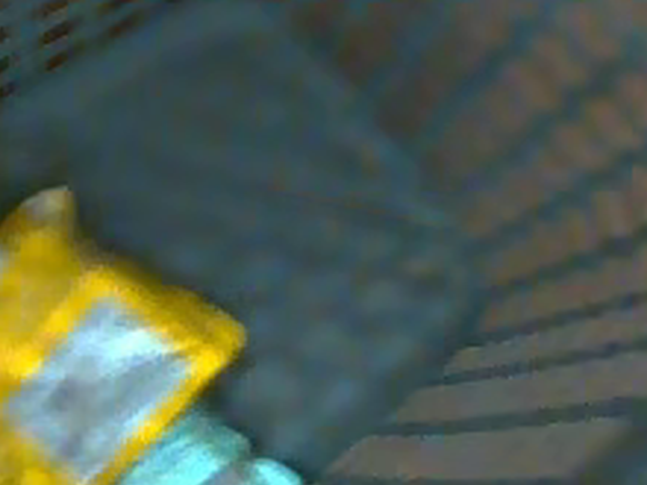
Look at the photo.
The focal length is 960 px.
lens-to-spot at pixel 189,136 distance: 48.8 centimeters
nearest to cam (the spot at pixel 422,274|the spot at pixel 180,371): The spot at pixel 180,371
depth reading for the spot at pixel 230,224: 47.9 centimeters
the spot at pixel 583,169 z-depth: 41.3 centimeters
front-most of the spot at pixel 51,398, the spot at pixel 280,213: The spot at pixel 51,398
